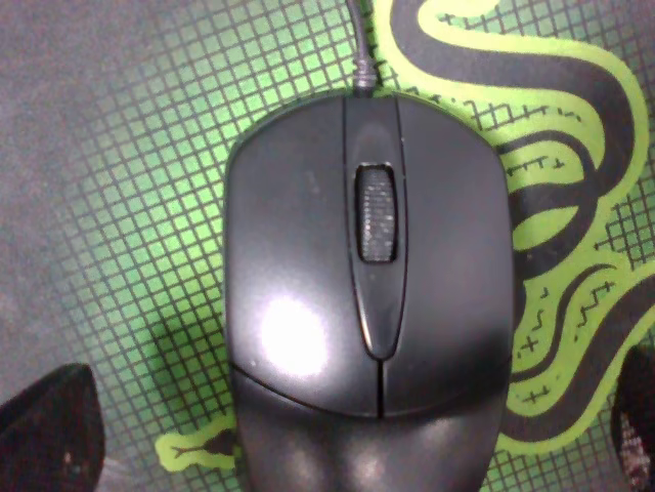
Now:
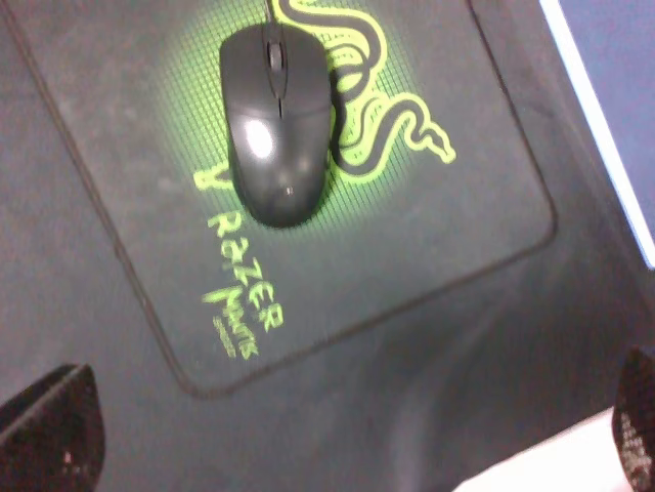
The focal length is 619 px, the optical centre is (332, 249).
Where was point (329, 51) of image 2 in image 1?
[504, 151]
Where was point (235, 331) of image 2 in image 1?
out of view
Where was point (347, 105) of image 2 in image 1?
[528, 281]
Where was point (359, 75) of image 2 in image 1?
[570, 210]
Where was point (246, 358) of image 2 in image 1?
out of view
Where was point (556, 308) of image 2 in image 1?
out of view
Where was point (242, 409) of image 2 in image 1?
out of view
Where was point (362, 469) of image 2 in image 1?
out of view
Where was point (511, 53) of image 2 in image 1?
out of view
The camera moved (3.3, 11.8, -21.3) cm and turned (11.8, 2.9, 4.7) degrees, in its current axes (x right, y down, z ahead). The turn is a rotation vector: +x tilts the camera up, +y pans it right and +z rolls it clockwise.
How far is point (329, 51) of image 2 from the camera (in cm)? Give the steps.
Same point in image 1: (504, 151)
Lens distortion: small
Without the rotation = (504, 151) rotated by (-11.8, -2.9, -4.7) degrees = (465, 267)
Disparity in y = 267 − 51 = 216 px
Pixels from centre = 267 − 249 = 18 px
Depth = (focal length × move down − pixels from centre × move ahead) ÷ disparity = (619 × 11.8 − 18 × (-21.3)) ÷ 216 = (7304.2 − (-383.4)) ÷ 216 = 7687.6 ÷ 216 = 35.6 cm
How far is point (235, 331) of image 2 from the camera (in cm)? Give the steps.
Same point in image 1: out of view, so can't triangulate
Estimated depth ≈ 35.0 cm
